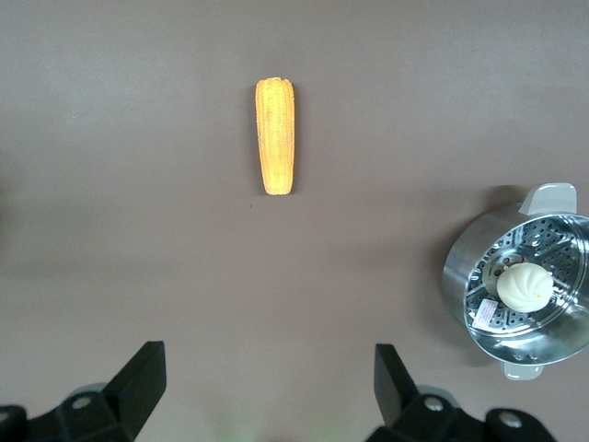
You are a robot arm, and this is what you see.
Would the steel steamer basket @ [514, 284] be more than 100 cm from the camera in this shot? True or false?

False

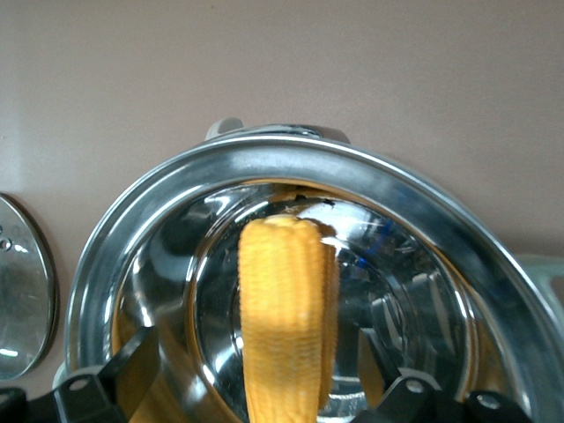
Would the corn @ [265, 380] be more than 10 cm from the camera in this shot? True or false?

True

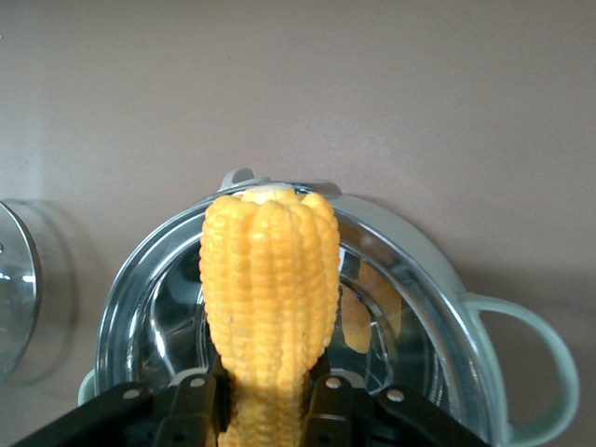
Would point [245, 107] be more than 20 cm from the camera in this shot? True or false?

True

